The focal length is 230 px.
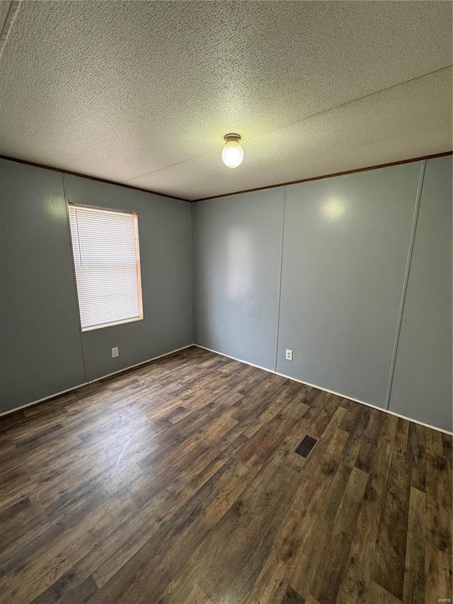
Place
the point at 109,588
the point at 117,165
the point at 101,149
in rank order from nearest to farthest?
1. the point at 109,588
2. the point at 101,149
3. the point at 117,165

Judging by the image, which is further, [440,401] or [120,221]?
[120,221]

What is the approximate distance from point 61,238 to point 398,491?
3573mm

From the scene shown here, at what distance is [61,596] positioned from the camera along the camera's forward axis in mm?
1034

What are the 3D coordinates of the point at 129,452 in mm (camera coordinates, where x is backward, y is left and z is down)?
(-1822, 762, 1189)

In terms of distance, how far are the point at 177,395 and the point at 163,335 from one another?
1205mm

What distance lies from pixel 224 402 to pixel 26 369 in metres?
2.04

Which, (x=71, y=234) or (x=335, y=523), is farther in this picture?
(x=71, y=234)

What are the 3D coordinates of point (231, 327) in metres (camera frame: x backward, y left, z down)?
(-3.53, -0.07, 0.39)

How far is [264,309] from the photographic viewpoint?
3.11 meters

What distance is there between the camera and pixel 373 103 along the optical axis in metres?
1.29

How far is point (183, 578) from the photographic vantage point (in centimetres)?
110

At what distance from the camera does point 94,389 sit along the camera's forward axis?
2707 mm

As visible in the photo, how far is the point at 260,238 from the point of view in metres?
3.01

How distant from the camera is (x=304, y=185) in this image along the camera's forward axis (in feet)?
8.50

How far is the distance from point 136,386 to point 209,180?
8.39ft

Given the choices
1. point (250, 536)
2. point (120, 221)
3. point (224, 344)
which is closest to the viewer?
point (250, 536)

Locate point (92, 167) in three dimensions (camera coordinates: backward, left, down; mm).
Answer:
(-2291, 1330, -1334)

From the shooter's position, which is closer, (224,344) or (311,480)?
(311,480)

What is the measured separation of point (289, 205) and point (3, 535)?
3427 mm

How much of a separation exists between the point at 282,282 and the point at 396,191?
1375 millimetres

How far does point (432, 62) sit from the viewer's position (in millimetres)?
1000

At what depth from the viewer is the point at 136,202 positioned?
302 cm
